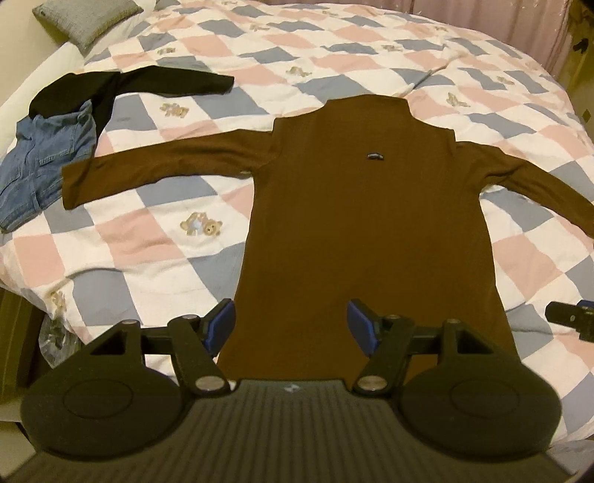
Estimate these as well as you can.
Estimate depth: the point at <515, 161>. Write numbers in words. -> forty-seven centimetres
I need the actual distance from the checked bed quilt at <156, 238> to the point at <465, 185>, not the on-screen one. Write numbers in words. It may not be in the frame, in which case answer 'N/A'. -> fifty-nine centimetres
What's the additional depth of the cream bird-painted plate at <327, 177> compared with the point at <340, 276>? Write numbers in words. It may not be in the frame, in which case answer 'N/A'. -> N/A
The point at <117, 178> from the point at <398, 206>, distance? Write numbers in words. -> fifty-six centimetres
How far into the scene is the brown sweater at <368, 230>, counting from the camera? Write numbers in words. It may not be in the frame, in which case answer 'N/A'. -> forty-two centimetres
